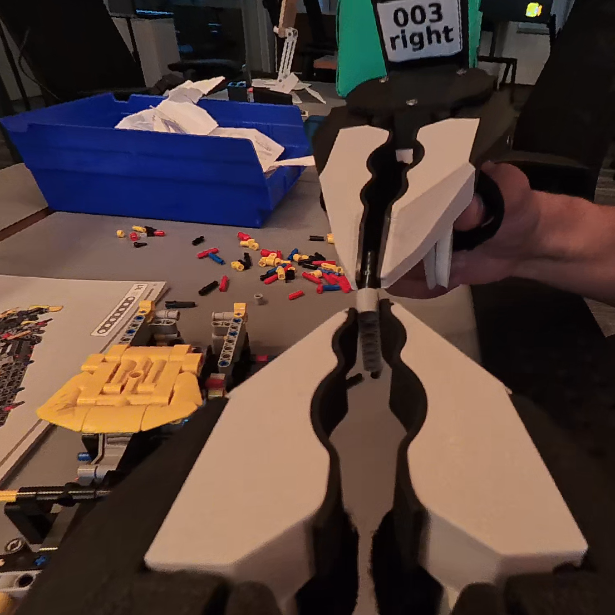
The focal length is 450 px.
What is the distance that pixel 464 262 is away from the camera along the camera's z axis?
0.268 meters

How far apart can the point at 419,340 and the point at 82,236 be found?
0.520 metres

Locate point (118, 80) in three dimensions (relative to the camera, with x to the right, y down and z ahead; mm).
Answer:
(-539, -667, 1537)

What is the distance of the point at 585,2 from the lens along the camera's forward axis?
1187 millimetres

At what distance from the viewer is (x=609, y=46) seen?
3.435 ft

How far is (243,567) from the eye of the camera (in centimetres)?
6.2

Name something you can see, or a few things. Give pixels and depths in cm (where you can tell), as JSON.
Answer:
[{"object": "tabletop", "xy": [15, 235], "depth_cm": 55.6}, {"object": "small pale pin", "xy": [368, 297], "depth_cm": 14.0}, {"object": "grey holed beam", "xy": [370, 347]}]

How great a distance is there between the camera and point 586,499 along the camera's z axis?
64mm

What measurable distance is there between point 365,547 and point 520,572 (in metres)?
0.177

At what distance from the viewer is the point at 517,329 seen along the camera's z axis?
1.091 feet

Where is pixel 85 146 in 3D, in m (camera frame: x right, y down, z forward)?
(-0.231, -0.169, 0.553)

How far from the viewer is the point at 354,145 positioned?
20.5 centimetres

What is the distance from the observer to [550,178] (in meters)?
0.975

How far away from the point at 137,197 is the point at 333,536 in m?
0.569
